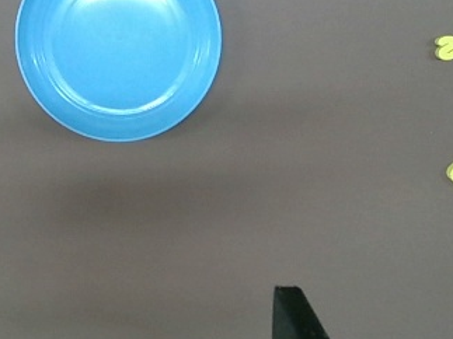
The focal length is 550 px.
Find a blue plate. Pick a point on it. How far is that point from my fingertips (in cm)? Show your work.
Where the fingertips would meet: pixel (114, 298), depth: about 16.4 cm
Blue plate: pixel (118, 20), depth: about 53.4 cm
Forward = object depth - fingertip depth = 53.4 - 16.4 = 37.0 cm
Right of the fingertips: about -1.9 cm
Down from the fingertips: about -13.4 cm
Straight-line distance = sqrt(forward^2 + right^2 + down^2) = sqrt(37.0^2 + (-1.9)^2 + (-13.4)^2) = 39.4 cm
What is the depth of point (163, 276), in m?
0.58
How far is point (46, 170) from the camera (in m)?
0.56
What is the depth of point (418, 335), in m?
0.60
